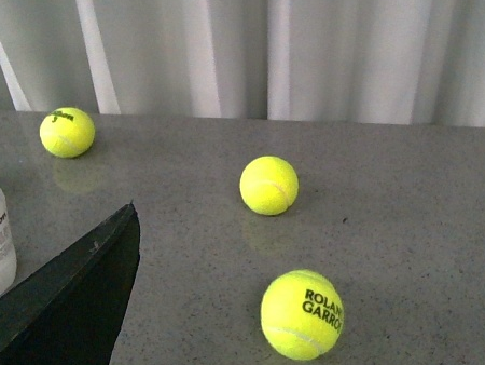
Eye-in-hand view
Q1. Could you estimate how far the yellow-green ball @ (303, 316) is from the camera?
A1. I'd say 31.9 cm.

Q2. Up or down from the gripper's aim in the wrist cam: how far to the yellow-green ball @ (303, 316)?
A2. 21.6 cm down in the wrist view.

